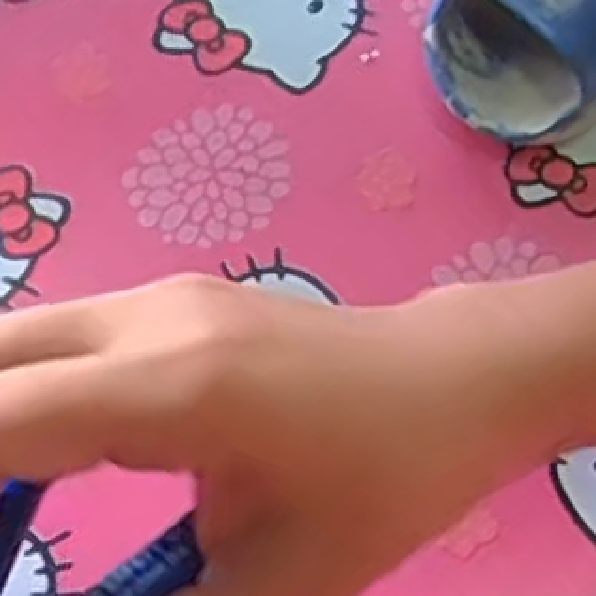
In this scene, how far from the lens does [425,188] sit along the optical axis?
46.0cm

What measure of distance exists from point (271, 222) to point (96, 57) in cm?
11.2

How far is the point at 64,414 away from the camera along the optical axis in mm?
205

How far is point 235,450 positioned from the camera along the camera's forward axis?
211 millimetres

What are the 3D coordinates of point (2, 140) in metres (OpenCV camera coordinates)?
(-0.123, -0.066, 0.471)

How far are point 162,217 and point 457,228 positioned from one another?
0.393ft

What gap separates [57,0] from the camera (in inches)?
19.72

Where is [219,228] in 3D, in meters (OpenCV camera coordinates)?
(-0.032, -0.028, 0.455)

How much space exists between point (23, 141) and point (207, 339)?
28.6 cm

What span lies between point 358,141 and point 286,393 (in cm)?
26.7

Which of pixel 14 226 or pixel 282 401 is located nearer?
pixel 282 401

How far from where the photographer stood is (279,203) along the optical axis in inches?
18.04

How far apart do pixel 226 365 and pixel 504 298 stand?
0.08 m

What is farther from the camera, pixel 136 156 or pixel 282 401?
pixel 136 156

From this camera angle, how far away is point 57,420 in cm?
20.5

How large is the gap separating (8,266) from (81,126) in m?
0.07

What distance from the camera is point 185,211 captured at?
0.46m

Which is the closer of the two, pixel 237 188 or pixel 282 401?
pixel 282 401

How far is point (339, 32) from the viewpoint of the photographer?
0.49 metres

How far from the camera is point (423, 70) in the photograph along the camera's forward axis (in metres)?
0.47

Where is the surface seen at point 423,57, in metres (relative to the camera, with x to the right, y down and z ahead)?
(0.054, -0.103, 0.473)
